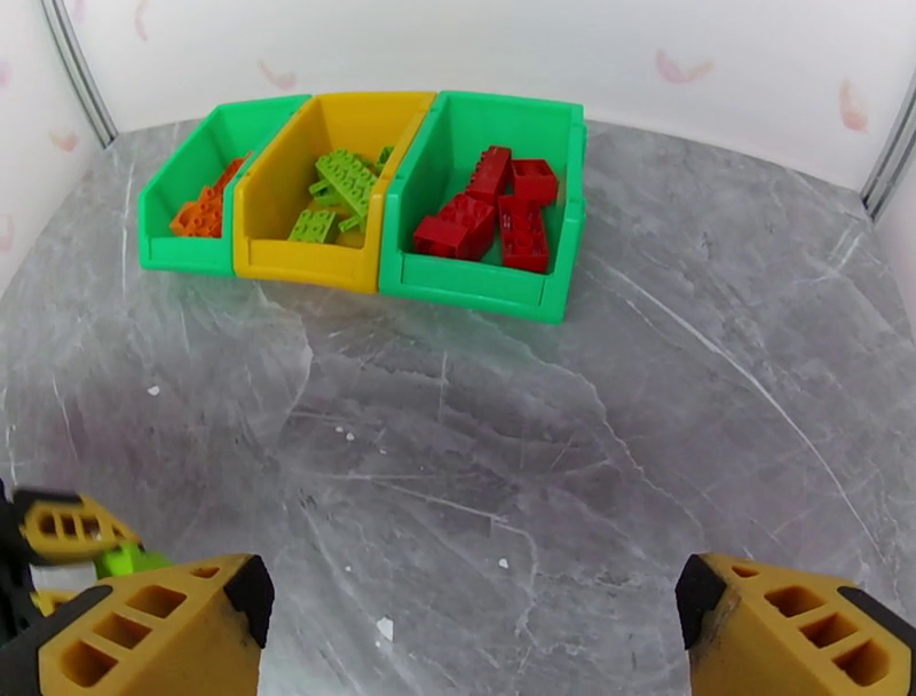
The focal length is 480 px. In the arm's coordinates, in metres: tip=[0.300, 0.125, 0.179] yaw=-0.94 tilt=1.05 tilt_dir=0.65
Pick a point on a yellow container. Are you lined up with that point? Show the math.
Yellow container: pixel (303, 261)
Going straight down, the gripper lands at: (488, 609)
Error right in the picture ~ -0.122 m
Error up in the picture ~ 0.216 m
Picture right, in the arm's axes = (cos(yaw), sin(yaw)) = (cos(-0.94), sin(-0.94)) = (0.590, -0.808)
Picture up, in the arm's axes = (-sin(yaw), cos(yaw)) = (0.808, 0.590)
Move = error right * picture right + error up * picture up = -0.122 * (0.590, -0.808) + 0.216 * (0.808, 0.590) = (0.103, 0.226) m
Target = tip + move = (0.300, 0.125) + (0.103, 0.226) = (0.403, 0.351) m
Length of the move = sqrt(0.103**2 + 0.226**2) = 0.248 m
Lined up (within 0.02 m)? 0.248 >= 0.02, so no
